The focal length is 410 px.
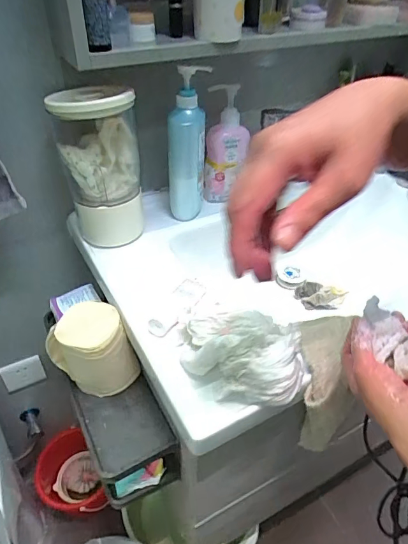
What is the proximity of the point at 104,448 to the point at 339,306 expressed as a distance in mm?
498

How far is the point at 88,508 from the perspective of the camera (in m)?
1.00

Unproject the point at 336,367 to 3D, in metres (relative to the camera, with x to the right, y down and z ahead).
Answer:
(0.164, 0.119, 0.504)

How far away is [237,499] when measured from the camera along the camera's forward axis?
699mm

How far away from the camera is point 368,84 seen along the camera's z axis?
0.908 ft

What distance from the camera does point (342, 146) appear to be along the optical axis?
246mm

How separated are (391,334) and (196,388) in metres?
0.23

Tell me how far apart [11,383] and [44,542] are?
468 millimetres

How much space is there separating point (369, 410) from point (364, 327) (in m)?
0.08

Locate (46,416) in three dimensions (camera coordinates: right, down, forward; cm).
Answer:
(-39.5, 36.5, 102.4)

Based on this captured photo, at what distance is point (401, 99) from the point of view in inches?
10.58

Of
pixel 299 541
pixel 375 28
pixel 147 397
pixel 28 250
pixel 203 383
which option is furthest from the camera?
pixel 299 541

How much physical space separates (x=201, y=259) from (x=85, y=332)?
29.3cm

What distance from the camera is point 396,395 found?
380 mm

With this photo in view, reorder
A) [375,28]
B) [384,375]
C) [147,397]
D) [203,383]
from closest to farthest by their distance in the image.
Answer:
[384,375] → [203,383] → [147,397] → [375,28]

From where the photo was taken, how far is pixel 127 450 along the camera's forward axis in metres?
0.56

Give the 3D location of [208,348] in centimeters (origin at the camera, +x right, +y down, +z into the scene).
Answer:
(0.5, 8.9, 47.4)

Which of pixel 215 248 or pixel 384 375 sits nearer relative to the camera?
pixel 384 375

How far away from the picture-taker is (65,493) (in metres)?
1.10

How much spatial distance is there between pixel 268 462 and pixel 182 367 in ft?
0.88

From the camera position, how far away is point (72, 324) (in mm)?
581

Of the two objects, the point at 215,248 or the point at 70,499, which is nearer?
the point at 215,248

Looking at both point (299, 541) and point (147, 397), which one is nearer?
point (147, 397)
